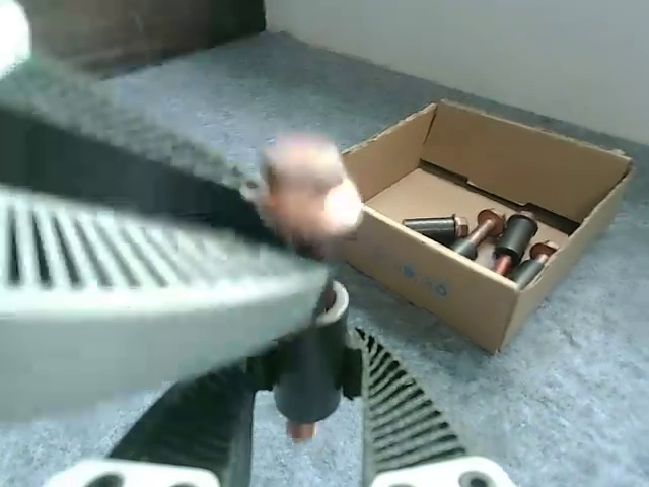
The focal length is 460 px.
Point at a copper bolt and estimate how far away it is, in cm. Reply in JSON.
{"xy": [300, 431], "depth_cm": 12.1}
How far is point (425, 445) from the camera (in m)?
0.082
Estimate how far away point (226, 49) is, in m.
0.671
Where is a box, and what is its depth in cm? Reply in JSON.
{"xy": [451, 157], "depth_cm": 36.9}
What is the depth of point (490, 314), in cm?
22.8
